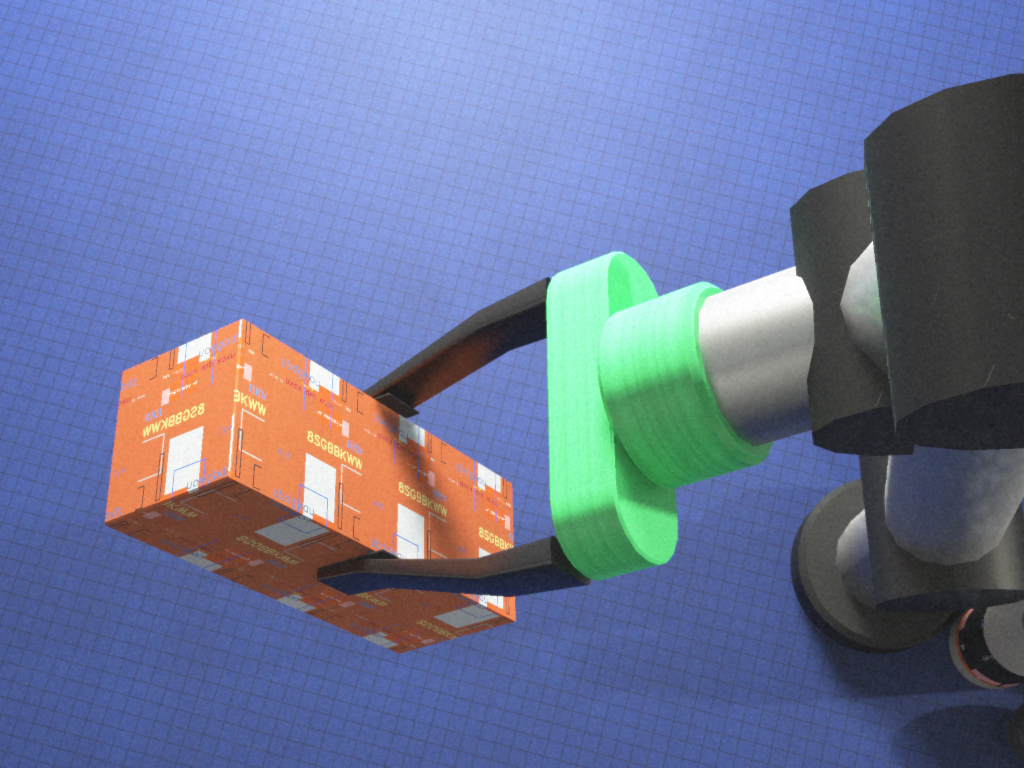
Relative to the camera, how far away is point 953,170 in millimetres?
419

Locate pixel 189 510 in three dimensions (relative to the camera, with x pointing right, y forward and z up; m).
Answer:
(-0.129, 0.618, -0.050)

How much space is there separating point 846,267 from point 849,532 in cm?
38.4

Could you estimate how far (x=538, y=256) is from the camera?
1.009 metres

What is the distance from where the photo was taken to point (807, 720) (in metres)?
0.926

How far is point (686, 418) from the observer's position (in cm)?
56.9

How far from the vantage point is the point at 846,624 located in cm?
90.7

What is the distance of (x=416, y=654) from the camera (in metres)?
0.936

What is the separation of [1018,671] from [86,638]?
1.783 ft

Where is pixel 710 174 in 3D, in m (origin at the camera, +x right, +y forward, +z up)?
(0.131, 1.026, 0.139)

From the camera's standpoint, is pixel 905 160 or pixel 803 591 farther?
pixel 803 591

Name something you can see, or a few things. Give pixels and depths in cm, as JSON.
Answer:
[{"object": "box", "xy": [300, 486], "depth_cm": 62.8}]

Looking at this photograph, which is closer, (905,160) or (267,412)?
(905,160)

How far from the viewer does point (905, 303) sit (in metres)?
0.427

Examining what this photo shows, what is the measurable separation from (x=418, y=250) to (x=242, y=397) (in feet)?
1.340

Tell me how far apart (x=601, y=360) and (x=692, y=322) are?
0.126 ft

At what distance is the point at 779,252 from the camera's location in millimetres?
1010
